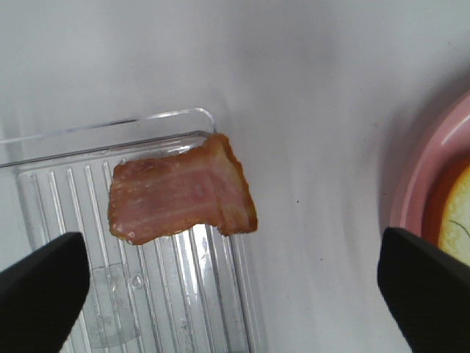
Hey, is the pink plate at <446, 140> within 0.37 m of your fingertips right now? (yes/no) Yes
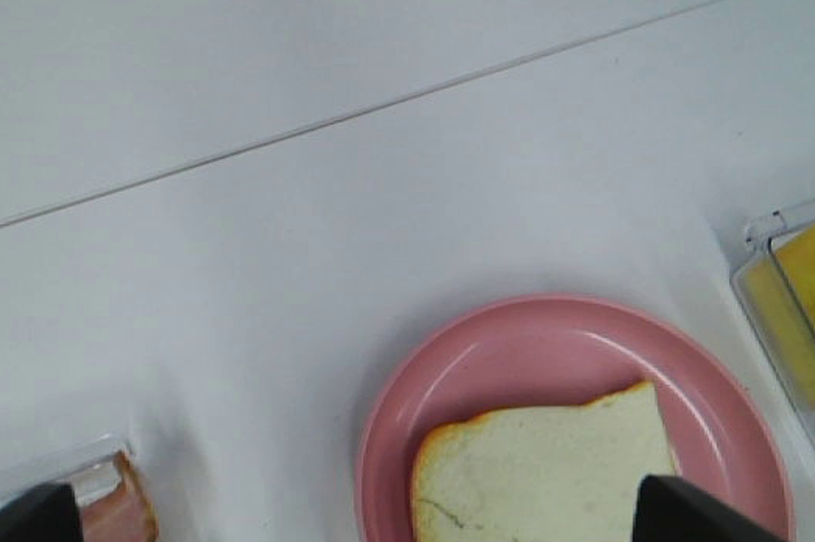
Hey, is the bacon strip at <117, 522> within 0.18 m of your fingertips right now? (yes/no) No
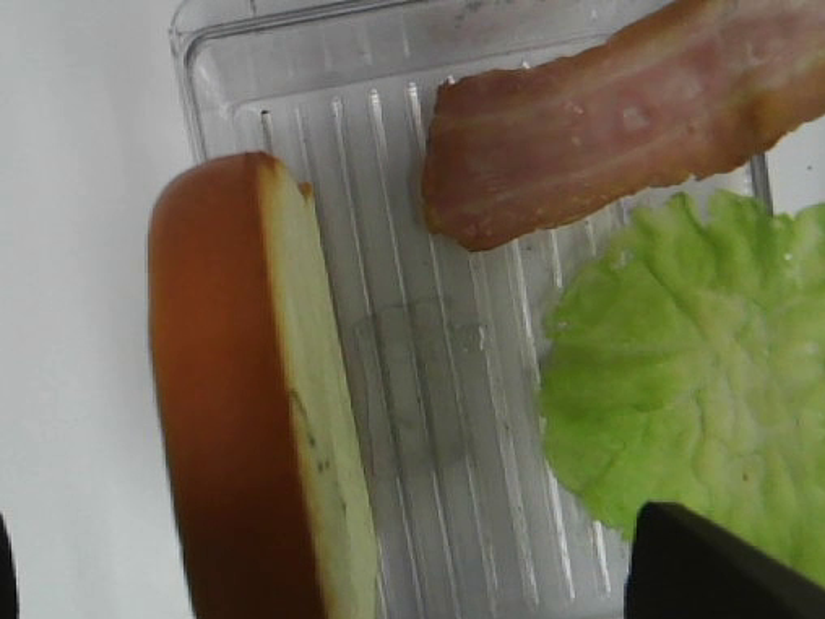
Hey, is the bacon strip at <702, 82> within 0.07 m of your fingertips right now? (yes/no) No
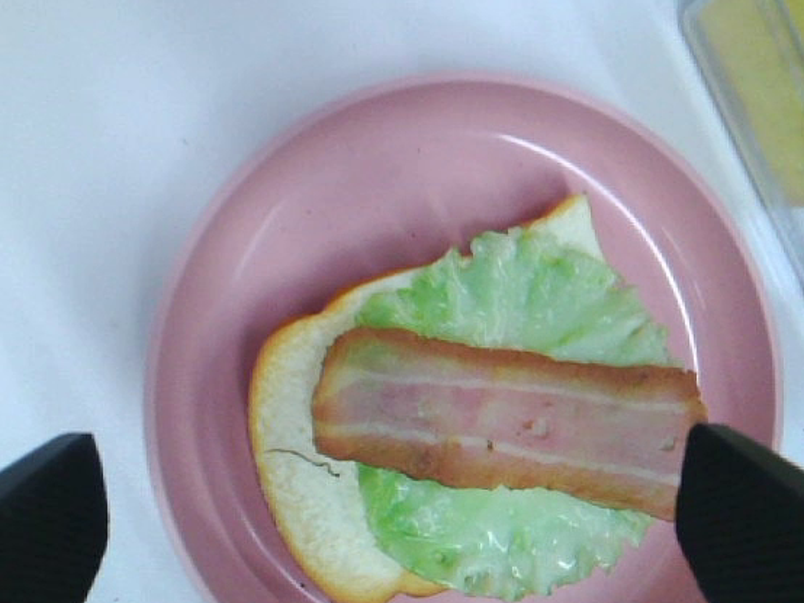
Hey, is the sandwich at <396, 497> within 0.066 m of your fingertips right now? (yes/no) No
